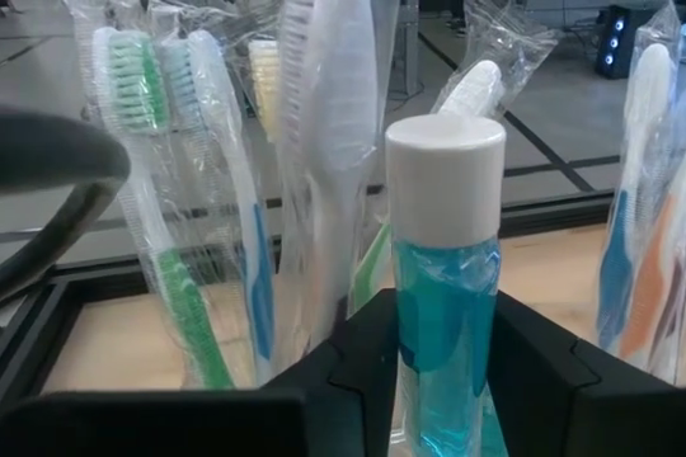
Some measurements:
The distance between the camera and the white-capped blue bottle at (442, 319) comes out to 7.9cm.
